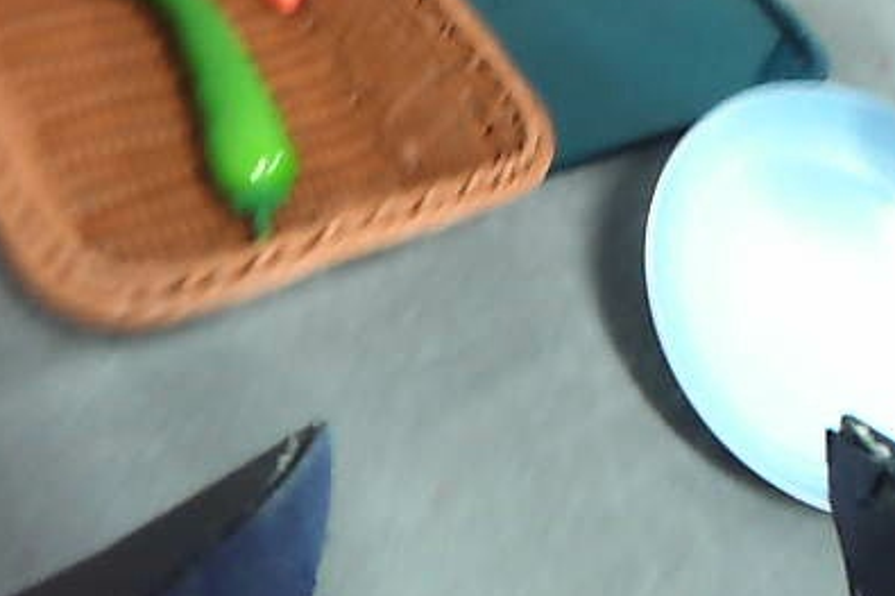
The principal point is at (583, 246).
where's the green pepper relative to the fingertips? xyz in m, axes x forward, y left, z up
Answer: (0.238, 0.121, 0.065)
